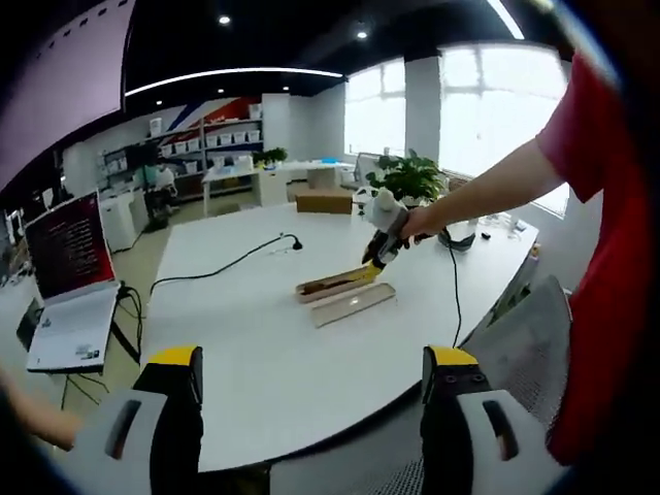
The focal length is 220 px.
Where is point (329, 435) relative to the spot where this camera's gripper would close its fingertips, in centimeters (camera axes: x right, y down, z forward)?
(1.4, 23.5, 12.0)

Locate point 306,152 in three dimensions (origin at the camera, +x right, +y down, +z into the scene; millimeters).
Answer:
(-465, -2938, 6130)

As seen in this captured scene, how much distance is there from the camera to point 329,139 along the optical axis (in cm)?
515.8

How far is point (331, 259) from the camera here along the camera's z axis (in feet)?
2.375

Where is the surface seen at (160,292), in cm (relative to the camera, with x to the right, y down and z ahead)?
(-50.6, 13.4, 53.6)

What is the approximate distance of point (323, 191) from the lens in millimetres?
1243

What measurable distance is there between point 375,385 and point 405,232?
0.970 feet

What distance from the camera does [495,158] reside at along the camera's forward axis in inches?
68.44

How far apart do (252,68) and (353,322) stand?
191.84 inches

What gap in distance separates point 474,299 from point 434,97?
2990mm

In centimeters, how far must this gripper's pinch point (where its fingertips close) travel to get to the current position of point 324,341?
33.1

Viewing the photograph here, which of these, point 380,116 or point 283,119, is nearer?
point 380,116

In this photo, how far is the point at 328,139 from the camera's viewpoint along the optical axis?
5194 millimetres

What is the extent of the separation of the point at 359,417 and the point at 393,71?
4360 mm

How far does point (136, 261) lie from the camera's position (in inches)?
86.97

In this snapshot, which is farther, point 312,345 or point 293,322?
point 293,322

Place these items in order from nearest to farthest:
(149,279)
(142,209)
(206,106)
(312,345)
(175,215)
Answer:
(312,345) → (149,279) → (142,209) → (175,215) → (206,106)

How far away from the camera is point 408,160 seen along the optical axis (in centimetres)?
101.5

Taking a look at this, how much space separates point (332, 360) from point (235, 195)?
5115mm

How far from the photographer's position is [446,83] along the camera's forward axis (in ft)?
6.333

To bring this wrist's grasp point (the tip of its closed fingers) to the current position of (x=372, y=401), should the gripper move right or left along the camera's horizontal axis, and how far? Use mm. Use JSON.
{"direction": "right", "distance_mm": 88}

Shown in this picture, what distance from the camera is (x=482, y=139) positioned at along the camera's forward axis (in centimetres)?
181.9

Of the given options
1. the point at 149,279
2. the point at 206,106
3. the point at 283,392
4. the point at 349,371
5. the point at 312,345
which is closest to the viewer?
the point at 283,392

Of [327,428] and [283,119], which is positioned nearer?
[327,428]

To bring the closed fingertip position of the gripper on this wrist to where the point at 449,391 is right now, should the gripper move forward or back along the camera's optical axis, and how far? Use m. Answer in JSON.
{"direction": "back", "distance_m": 0.062}

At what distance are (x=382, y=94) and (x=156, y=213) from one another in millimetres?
5057

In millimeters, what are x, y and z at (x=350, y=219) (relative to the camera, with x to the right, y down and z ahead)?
(138, -150, 1069)
